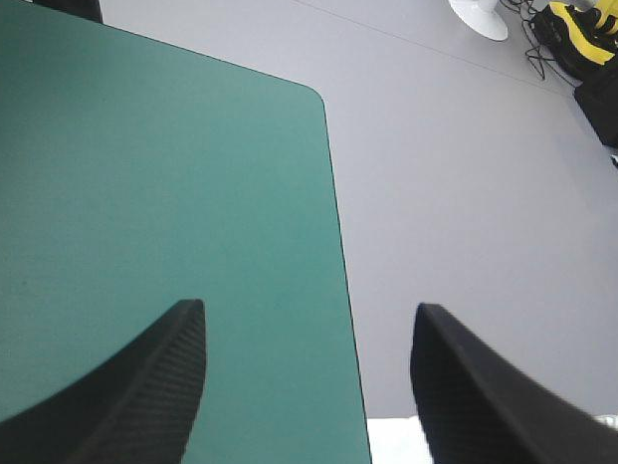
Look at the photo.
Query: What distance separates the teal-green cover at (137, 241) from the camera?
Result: 51.2 cm.
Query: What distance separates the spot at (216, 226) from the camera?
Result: 56.3 cm.
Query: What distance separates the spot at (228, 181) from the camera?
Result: 60.3 cm.
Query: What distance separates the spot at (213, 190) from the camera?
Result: 58.7 cm.
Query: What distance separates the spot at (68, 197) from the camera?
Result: 50.4 cm.
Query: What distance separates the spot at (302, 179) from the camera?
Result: 66.1 cm.
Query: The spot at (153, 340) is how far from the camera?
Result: 9.8 cm.
